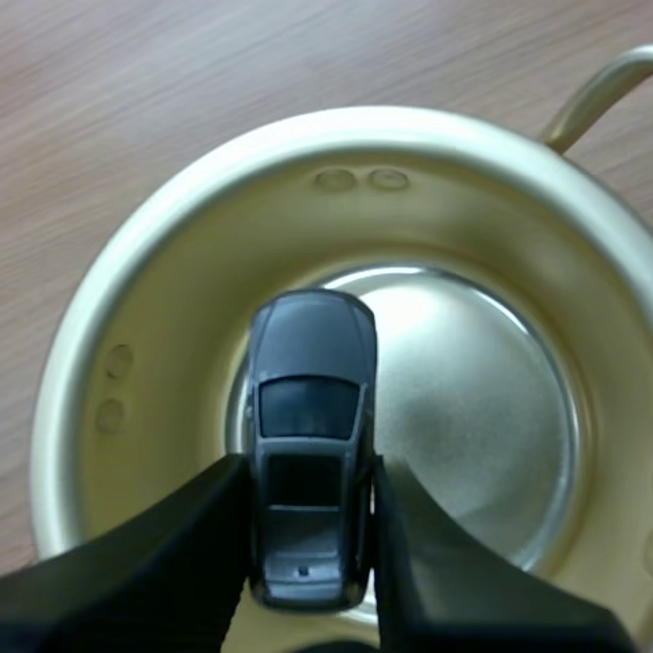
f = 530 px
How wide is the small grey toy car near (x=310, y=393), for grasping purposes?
2.4 cm, roughly.
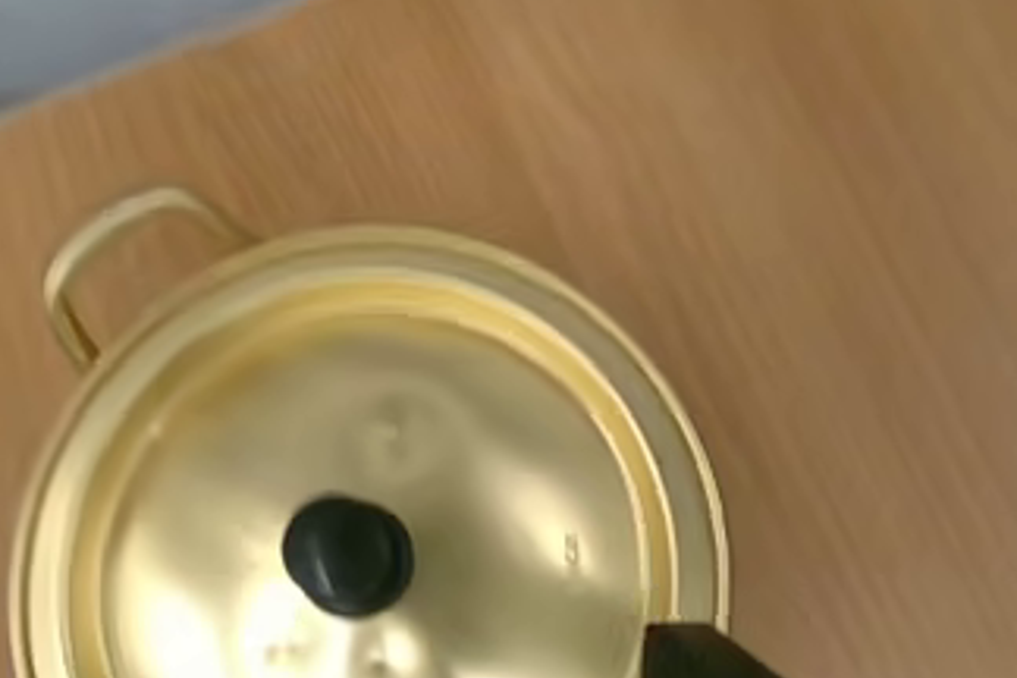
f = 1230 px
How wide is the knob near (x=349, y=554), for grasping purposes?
2.9 cm, roughly.
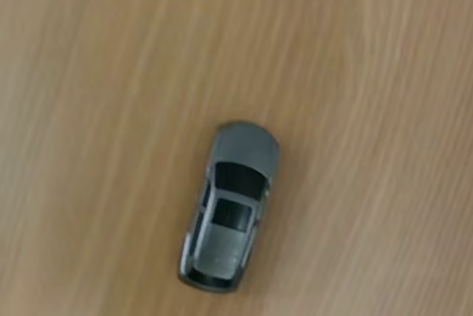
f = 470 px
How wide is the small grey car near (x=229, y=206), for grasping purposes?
2.5 cm, roughly.
